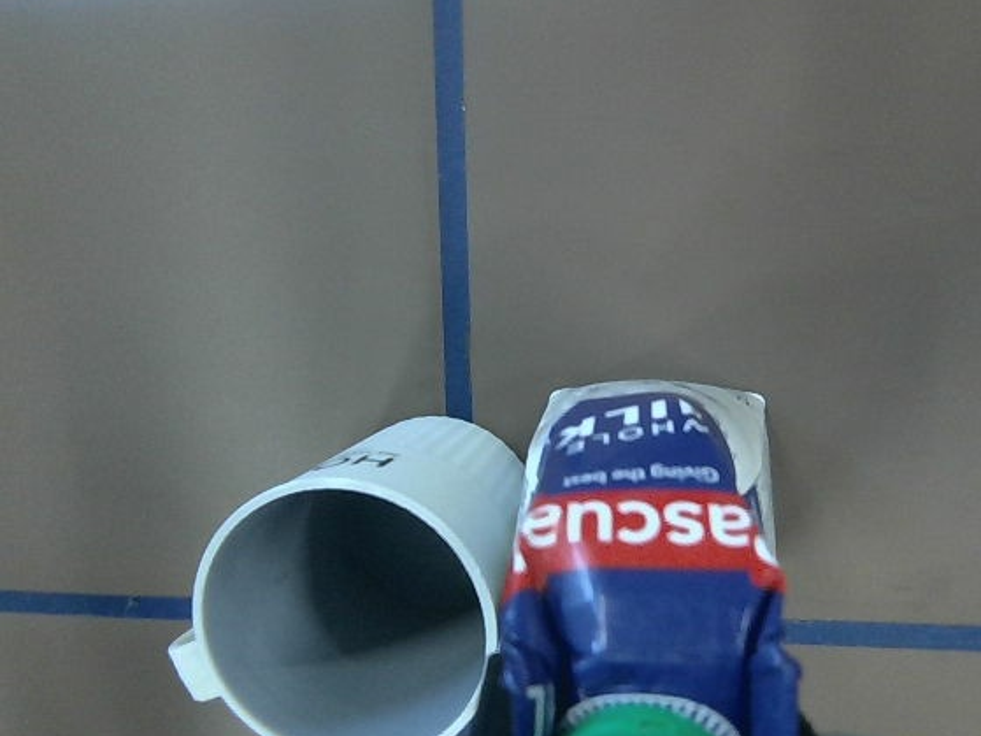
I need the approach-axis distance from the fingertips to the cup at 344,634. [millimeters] 119mm
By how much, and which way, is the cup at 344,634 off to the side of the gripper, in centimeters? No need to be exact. 9cm to the left
